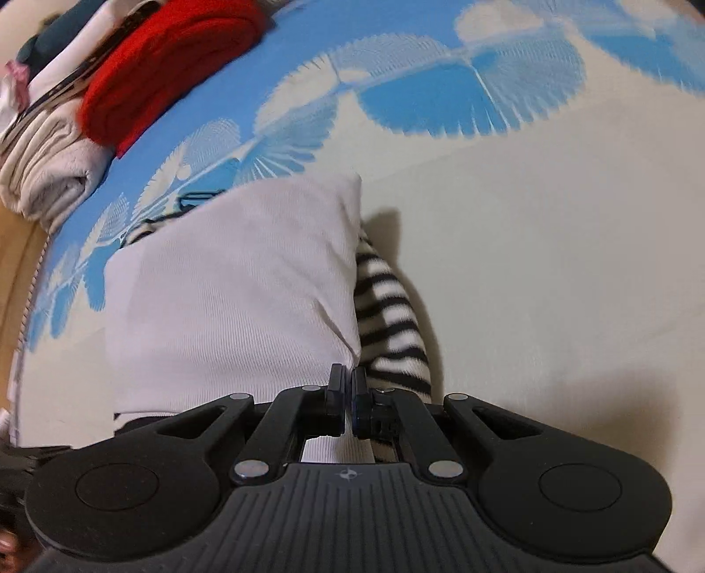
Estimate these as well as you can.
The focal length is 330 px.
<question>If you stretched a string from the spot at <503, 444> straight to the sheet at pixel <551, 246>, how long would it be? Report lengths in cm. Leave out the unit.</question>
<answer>16.7</answer>
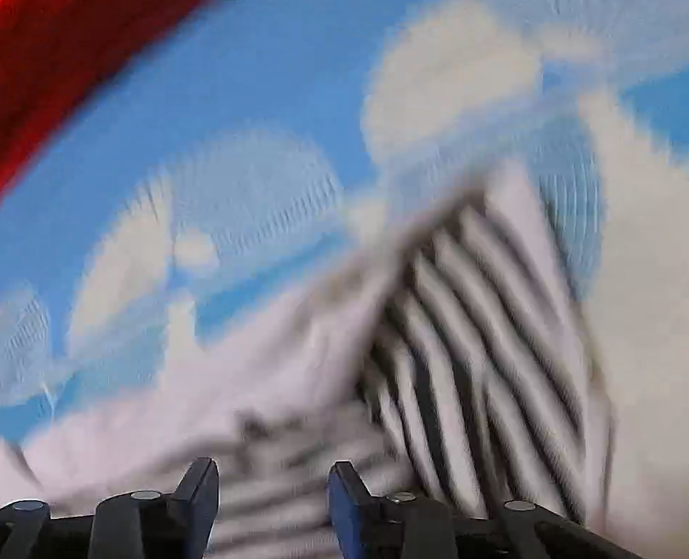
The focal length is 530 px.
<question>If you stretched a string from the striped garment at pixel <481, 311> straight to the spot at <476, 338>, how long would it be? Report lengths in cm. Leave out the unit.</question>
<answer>1.2</answer>
